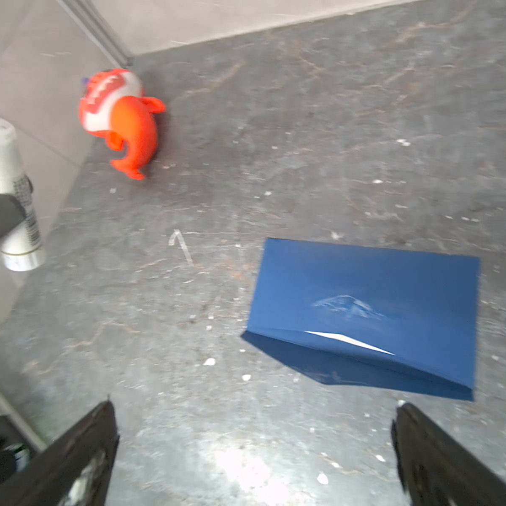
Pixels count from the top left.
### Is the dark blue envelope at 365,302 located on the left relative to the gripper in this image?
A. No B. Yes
A. No

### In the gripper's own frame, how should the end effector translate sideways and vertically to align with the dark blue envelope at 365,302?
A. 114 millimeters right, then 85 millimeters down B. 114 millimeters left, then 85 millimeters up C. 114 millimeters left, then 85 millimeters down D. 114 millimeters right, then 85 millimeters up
A. 114 millimeters right, then 85 millimeters down

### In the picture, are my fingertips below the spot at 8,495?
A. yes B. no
B. no

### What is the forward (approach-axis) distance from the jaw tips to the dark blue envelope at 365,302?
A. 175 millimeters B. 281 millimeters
A. 175 millimeters

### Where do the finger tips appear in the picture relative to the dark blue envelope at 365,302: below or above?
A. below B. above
A. below

